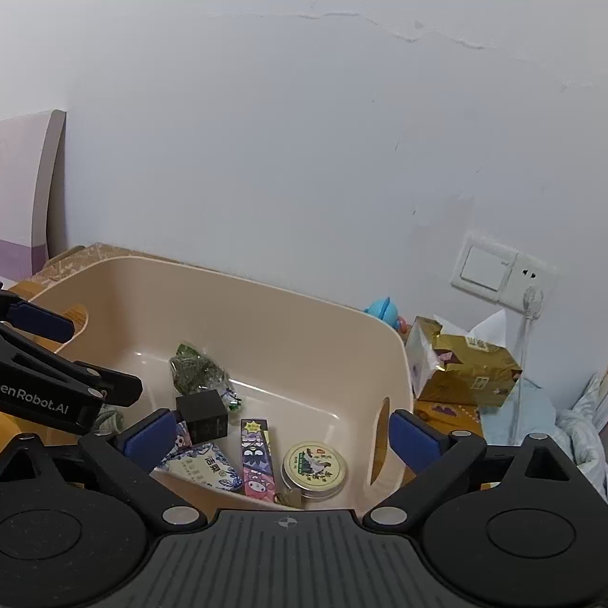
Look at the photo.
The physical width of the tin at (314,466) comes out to 5.4 cm.
